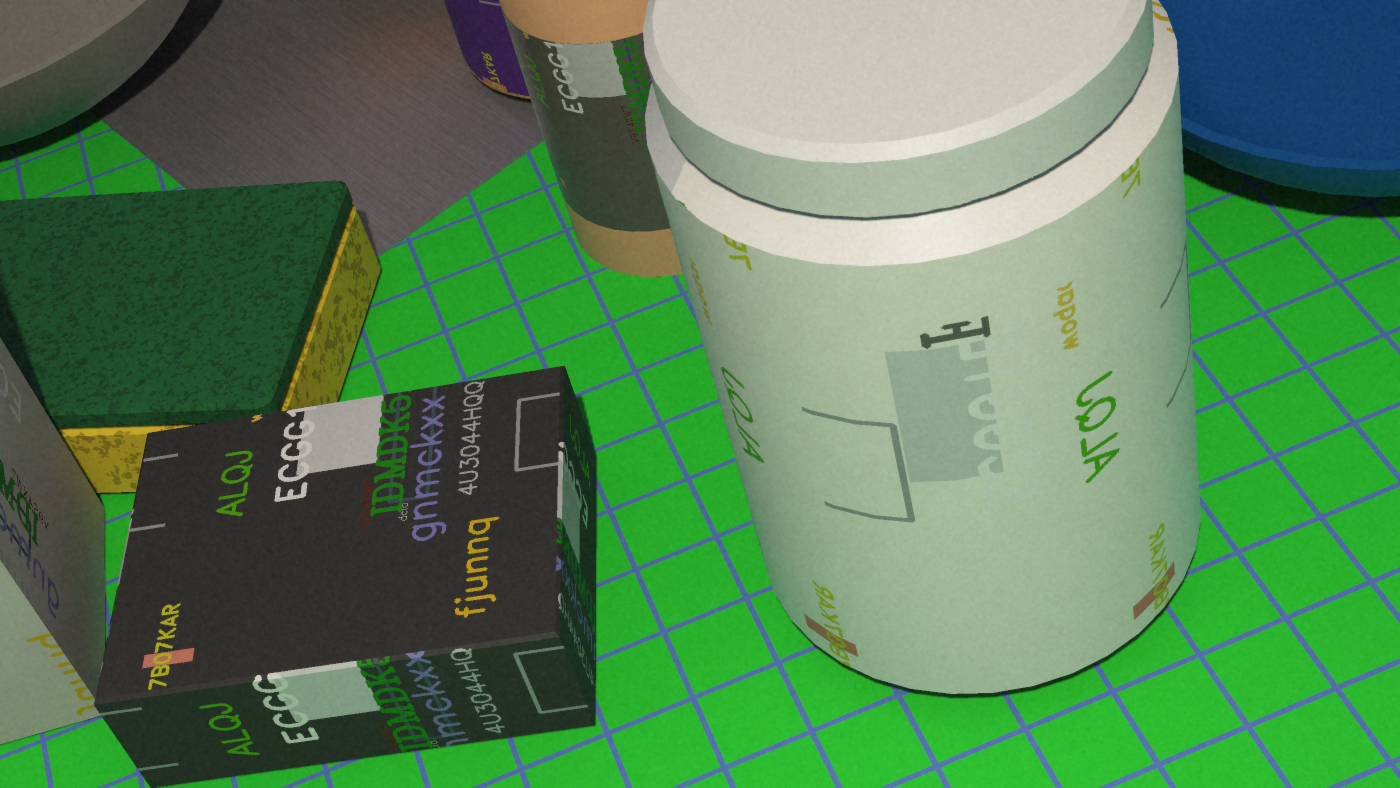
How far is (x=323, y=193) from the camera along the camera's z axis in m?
0.522

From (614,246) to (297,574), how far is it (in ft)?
0.408

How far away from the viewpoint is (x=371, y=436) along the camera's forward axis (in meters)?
0.461

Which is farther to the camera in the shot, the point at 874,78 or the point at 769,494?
the point at 769,494

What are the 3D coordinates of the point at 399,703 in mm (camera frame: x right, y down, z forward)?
(-59, 61, 429)

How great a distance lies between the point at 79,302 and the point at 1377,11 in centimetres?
31.9

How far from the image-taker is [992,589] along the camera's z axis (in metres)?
0.394

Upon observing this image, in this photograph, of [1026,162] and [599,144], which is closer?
[1026,162]

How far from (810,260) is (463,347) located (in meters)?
0.195

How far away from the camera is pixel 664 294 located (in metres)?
0.519

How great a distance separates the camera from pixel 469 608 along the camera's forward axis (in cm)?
42.3

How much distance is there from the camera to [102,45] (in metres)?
0.567

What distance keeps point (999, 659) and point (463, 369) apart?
163 millimetres

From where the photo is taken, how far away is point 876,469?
374mm

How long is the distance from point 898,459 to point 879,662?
6.4cm

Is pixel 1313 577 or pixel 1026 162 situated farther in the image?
pixel 1313 577

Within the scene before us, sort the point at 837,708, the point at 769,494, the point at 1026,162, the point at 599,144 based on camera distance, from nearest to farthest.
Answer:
the point at 1026,162 → the point at 769,494 → the point at 837,708 → the point at 599,144

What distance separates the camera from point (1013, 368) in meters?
0.354

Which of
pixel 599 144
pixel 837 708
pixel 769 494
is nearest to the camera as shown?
pixel 769 494

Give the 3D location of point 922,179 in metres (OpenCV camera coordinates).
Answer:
(0.033, -0.032, 0.328)

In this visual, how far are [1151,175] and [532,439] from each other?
0.154 metres

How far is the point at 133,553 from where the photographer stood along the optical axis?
451mm

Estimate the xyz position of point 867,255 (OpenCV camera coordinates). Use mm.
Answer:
(26, -21, 337)
